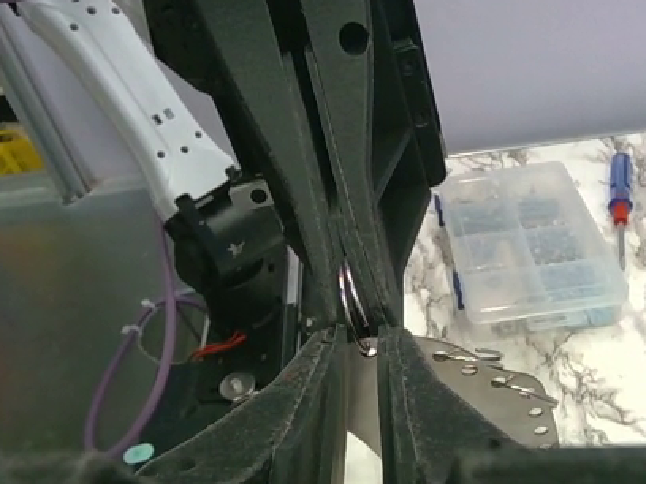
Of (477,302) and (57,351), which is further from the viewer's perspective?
(57,351)

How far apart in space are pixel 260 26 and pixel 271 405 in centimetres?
11.4

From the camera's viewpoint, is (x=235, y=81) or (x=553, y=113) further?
(x=553, y=113)

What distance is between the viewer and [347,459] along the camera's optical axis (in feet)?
1.522

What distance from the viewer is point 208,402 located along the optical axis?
526 millimetres

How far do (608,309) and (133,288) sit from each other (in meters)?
0.462

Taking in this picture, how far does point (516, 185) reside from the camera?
24.04 inches

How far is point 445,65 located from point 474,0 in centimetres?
8.1

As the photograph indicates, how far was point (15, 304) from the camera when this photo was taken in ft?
2.228

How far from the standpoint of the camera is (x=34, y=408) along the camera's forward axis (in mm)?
560

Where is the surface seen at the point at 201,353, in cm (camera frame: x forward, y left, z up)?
(56.3, 10.7, -10.0)

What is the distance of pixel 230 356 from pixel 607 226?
38.8cm

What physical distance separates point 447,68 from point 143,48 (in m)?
0.382

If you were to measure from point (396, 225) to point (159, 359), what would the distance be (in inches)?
17.06

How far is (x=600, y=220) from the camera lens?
2.002 feet

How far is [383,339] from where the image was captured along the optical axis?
13.3 centimetres

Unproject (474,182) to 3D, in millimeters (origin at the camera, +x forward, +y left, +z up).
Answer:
(632, -157, 61)

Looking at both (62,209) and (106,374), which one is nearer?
(106,374)

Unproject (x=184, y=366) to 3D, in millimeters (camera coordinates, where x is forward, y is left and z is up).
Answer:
(564, 122, -111)

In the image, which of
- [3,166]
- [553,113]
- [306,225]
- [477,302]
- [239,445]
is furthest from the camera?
[3,166]

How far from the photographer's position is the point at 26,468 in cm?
3.4

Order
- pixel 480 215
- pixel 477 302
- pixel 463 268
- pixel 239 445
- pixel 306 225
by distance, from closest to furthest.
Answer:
pixel 239 445 < pixel 306 225 < pixel 477 302 < pixel 463 268 < pixel 480 215

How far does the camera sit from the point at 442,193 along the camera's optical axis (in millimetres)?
633
